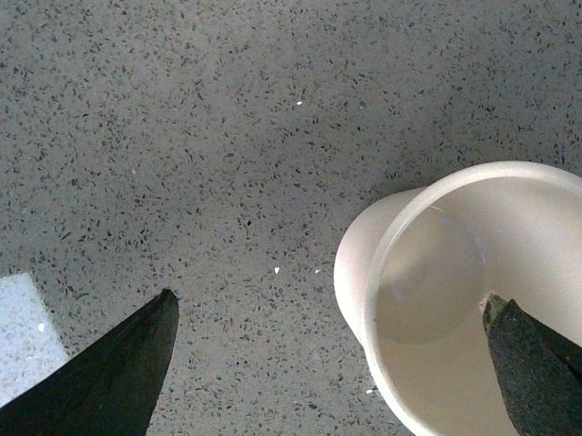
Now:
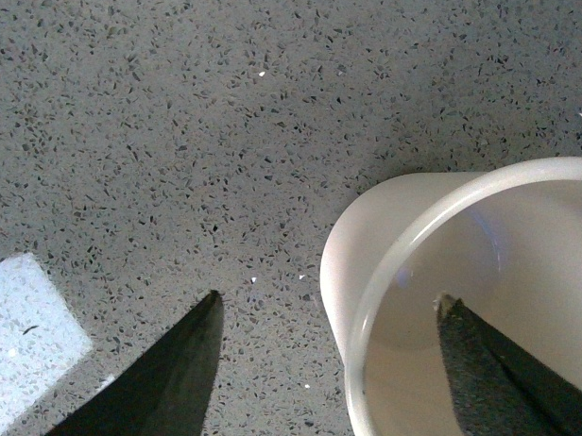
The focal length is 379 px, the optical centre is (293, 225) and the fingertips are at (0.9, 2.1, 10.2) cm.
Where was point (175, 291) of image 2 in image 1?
[209, 273]
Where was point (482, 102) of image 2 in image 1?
[473, 140]
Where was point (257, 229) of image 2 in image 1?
[284, 227]
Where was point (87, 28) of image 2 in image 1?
[167, 57]
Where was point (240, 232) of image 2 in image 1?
[269, 228]
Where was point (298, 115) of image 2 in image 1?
[325, 137]
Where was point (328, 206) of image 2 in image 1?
[344, 212]
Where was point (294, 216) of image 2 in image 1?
[315, 219]
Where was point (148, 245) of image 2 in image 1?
[192, 232]
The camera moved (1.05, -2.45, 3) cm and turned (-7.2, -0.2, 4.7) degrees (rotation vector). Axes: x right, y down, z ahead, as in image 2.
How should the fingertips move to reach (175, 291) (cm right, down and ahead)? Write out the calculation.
In image 1: (209, 273)
Lens distortion: small
With the camera's turn undone = (209, 273) rotated by (7.2, 0.2, -4.7) degrees = (213, 232)
Shift in y = 232 - 291 = -59 px
Pixels from centre = 232 - 225 = 7 px
Depth = (focal length · move down - pixels from centre · move ahead) / shift = (379 · (-2.45) - 7 · 3) / (-59) = (-928.55 - 21) / (-59) = -949.55 / (-59) = 16.1 cm
Right of the camera = (x - centre x) · depth / focal length = (175 - 293) · 16.1 / 379 = -5.0 cm
Down from the camera = (y - centre y) · depth / focal length = (291 - 225) · 16.1 / 379 = 2.8 cm
From the fingertips = (right, down, depth) - fingertips = (-5.0, 2.8, 16.1) - (0.9, 2.1, 10.2) = (-5.9, 0.7, 5.9) cm
Between the fingers? no
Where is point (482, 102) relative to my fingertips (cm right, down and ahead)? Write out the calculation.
In image 1: (473, 140)
Lens distortion: small
With the camera's turn undone = (473, 140) rotated by (7.2, 0.2, -4.7) degrees = (472, 73)
Shift in y = 73 - 102 = -29 px
Pixels from centre = 73 - 225 = -152 px
Depth = (focal length · move down - pixels from centre · move ahead) / shift = (379 · (-2.45) - (-152) · 3) / (-29) = (-928.55 - (-456)) / (-29) = -472.55 / (-29) = 16.3 cm
Right of the camera = (x - centre x) · depth / focal length = (482 - 293) · 16.3 / 379 = 8.1 cm
Down from the camera = (y - centre y) · depth / focal length = (102 - 225) · 16.3 / 379 = -5.3 cm
From the fingertips = (right, down, depth) - fingertips = (8.1, -5.3, 16.3) - (0.9, 2.1, 10.2) = (7.2, -7.4, 6.1) cm
Between the fingers? no
